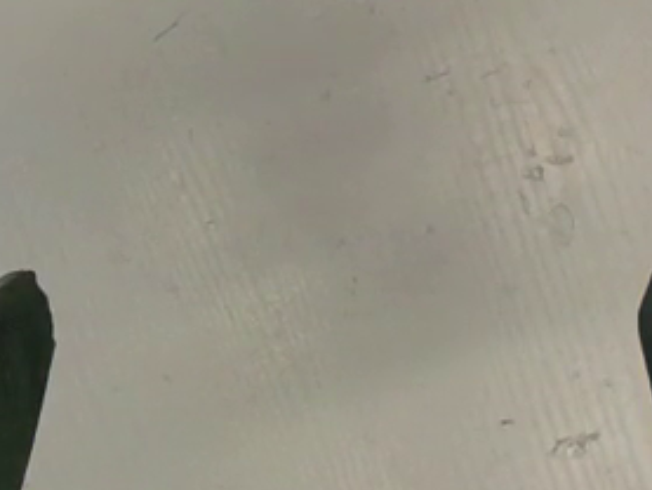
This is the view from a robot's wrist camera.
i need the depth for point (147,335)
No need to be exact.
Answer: That's 0.35 m.
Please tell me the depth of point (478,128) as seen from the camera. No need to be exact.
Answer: Its depth is about 0.34 m.
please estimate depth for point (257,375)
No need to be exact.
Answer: Depth: 0.35 m.
